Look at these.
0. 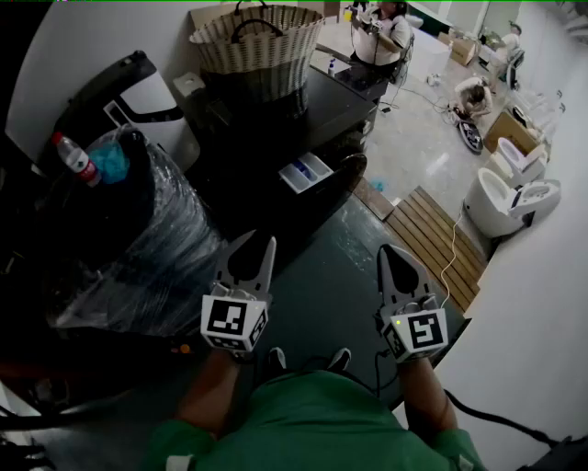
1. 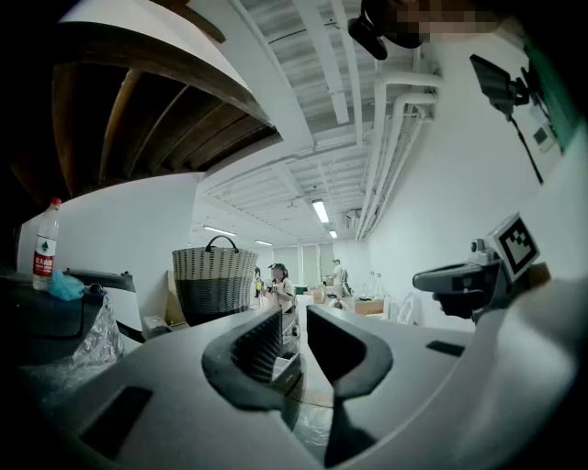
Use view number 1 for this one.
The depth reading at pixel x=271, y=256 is 5.60 meters.
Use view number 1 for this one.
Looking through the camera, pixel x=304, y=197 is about 2.47 meters away.
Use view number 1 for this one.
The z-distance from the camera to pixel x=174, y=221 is 1.36 meters.
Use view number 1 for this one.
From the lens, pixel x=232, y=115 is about 0.79 meters away.
